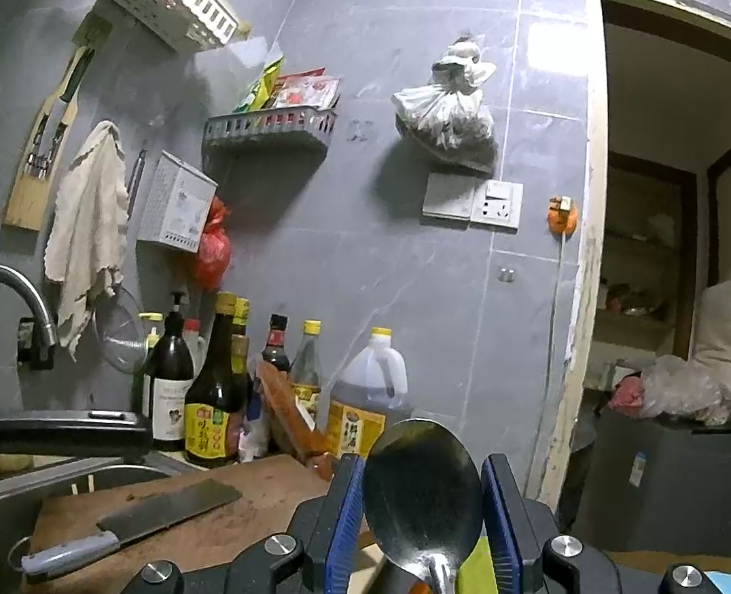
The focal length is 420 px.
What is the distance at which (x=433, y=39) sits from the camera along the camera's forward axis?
795mm

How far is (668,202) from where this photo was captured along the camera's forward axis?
1.719 m

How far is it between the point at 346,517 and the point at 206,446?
0.565 metres

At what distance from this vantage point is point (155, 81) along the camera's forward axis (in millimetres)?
623

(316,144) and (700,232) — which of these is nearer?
(316,144)

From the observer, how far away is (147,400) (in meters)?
0.609

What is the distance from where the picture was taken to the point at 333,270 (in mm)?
782

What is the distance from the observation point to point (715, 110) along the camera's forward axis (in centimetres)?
120.1

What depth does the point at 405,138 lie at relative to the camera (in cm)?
73.3

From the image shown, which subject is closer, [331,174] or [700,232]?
[331,174]

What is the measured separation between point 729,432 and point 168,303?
1.476m

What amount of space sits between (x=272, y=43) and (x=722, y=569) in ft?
4.472

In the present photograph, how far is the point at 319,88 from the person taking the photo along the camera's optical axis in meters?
0.776

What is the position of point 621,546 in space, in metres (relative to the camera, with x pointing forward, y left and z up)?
(0.890, -0.743, -0.716)

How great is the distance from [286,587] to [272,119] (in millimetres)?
800

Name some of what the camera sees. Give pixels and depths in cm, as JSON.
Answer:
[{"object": "open doorway", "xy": [703, 306], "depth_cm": 138.6}, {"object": "cleaver", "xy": [132, 522], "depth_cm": 34.1}, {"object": "metal spoon", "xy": [423, 497], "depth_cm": 10.4}]

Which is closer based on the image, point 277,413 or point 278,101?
point 277,413

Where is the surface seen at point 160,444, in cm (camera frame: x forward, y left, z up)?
(60.0, 34.7, -22.7)
